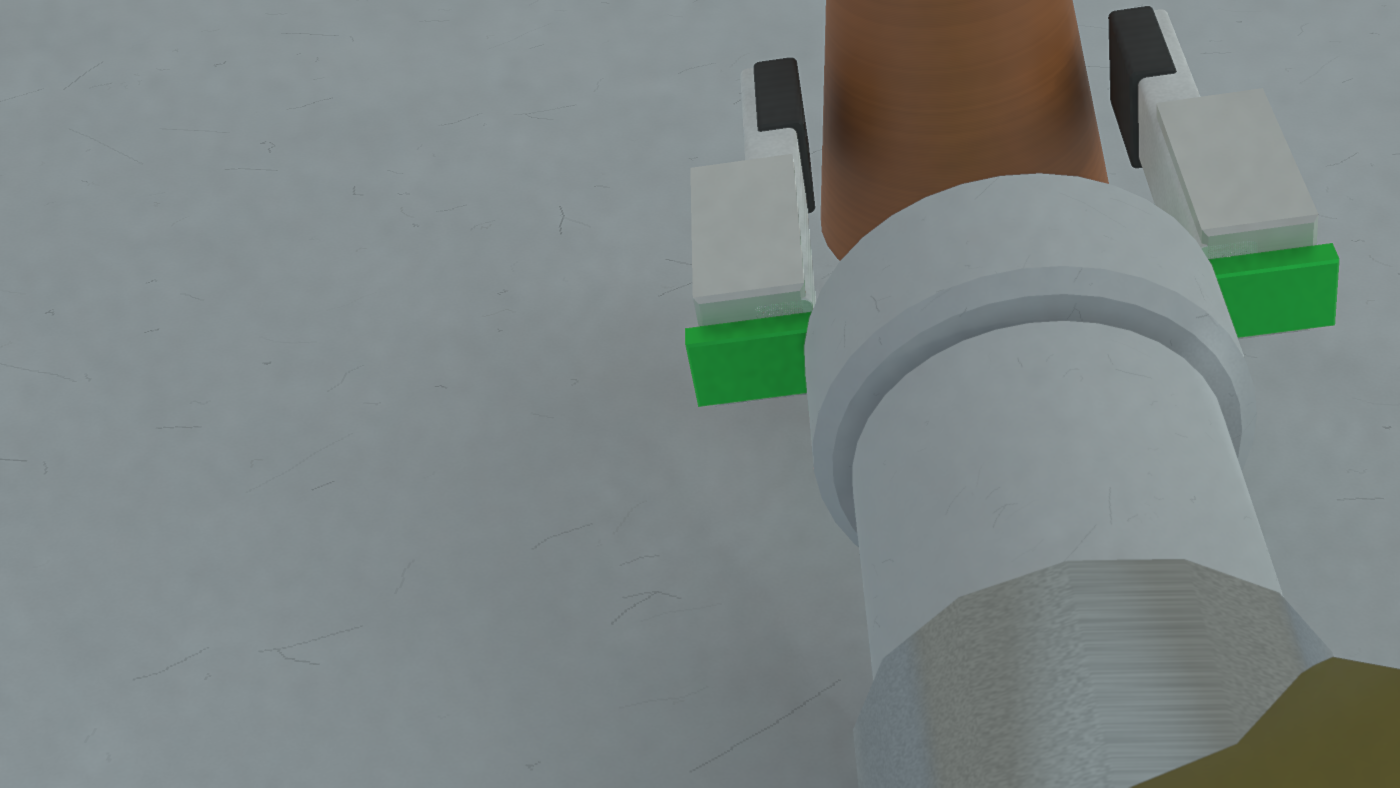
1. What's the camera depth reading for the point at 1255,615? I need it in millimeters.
272 mm
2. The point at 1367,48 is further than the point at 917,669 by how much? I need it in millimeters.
416 mm
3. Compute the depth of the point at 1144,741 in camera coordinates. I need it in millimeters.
250 mm
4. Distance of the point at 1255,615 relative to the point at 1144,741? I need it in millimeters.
33 mm
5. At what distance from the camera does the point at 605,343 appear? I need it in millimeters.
513 mm
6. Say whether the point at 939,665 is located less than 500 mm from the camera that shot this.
yes
